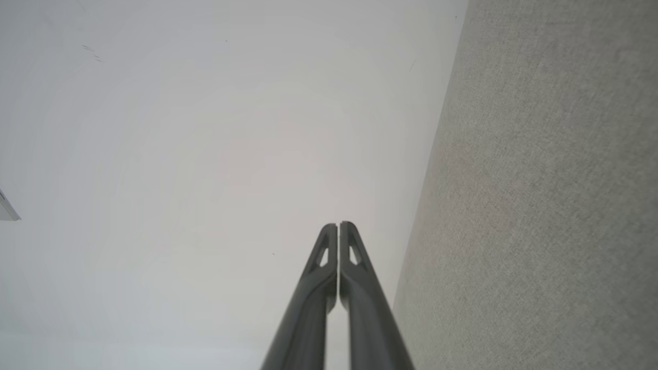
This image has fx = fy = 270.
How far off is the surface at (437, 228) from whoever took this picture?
0.325 m
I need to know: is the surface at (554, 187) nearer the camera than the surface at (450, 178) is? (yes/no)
Yes
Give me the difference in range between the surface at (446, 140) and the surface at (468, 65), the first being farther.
0.047 m
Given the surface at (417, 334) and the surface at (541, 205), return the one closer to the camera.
The surface at (541, 205)
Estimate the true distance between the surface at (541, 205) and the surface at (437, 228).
0.169 m
